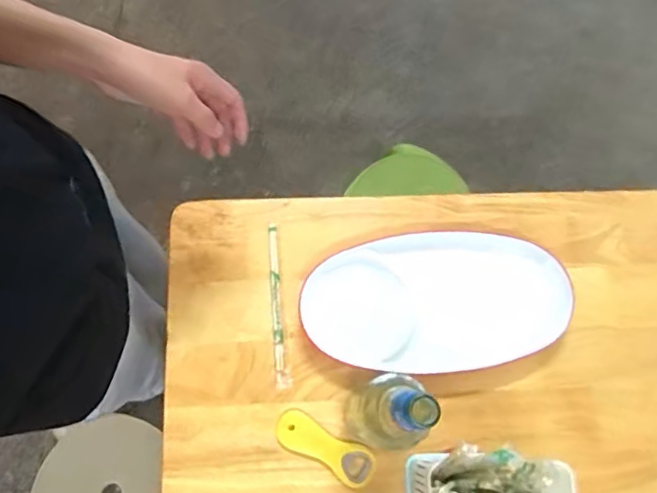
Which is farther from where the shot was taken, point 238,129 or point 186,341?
point 186,341

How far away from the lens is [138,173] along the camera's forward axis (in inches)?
64.71

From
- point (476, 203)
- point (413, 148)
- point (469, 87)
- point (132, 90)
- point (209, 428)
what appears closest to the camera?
point (132, 90)

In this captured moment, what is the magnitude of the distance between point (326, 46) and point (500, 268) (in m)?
1.358

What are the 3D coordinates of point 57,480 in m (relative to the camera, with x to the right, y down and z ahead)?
(-0.453, 0.391, 0.944)

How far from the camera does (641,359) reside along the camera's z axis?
736mm

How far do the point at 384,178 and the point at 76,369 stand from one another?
0.777 meters

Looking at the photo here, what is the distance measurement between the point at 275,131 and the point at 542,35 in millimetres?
871

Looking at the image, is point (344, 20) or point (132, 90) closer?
point (132, 90)

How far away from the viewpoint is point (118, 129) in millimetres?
1660

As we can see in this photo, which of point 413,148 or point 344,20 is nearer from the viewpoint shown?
point 413,148

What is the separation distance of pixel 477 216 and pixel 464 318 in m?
0.155

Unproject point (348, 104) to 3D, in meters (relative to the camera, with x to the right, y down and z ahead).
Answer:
(0.062, -0.447, 1.777)

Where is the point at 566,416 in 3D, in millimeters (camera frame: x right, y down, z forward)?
(306, 218, 723)

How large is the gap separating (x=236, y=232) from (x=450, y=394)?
1.155 feet

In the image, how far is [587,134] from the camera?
1.786m

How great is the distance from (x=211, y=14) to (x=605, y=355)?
175.8 cm

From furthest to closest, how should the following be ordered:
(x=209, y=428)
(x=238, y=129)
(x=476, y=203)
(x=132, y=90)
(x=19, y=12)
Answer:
(x=476, y=203), (x=209, y=428), (x=238, y=129), (x=132, y=90), (x=19, y=12)

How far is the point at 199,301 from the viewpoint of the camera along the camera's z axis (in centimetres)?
72.9

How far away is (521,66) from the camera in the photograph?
173.7 cm

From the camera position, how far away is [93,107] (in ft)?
5.393

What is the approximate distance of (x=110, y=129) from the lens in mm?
1652

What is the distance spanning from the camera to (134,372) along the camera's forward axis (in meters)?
0.717
